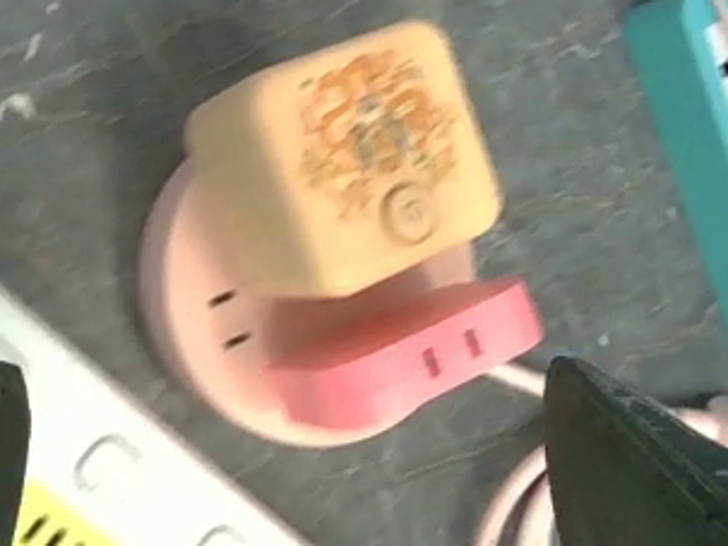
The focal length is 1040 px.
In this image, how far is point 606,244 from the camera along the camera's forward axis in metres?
0.389

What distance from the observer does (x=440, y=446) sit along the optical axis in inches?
14.05

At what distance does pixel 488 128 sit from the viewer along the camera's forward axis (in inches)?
14.39

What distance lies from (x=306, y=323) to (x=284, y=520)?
72mm

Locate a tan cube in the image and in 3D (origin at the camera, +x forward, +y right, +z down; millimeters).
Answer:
(342, 171), at (243, -5, -24)

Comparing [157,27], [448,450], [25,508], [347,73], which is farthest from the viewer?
[448,450]

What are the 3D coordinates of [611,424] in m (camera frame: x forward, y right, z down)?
(0.120, 0.028, 0.017)

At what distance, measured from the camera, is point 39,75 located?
29.6cm

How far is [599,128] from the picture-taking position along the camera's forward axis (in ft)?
1.271

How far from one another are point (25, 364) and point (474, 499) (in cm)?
16.9

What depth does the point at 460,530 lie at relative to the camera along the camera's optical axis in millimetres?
361

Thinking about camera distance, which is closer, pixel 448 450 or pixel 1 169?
pixel 1 169

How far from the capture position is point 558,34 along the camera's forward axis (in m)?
0.379

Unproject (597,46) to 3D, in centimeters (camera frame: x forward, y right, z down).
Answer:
(38.7, 8.5, -8.3)

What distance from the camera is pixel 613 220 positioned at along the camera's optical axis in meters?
0.390

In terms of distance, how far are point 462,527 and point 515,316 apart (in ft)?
0.393

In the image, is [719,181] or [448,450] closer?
[448,450]

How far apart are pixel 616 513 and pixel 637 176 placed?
0.967ft
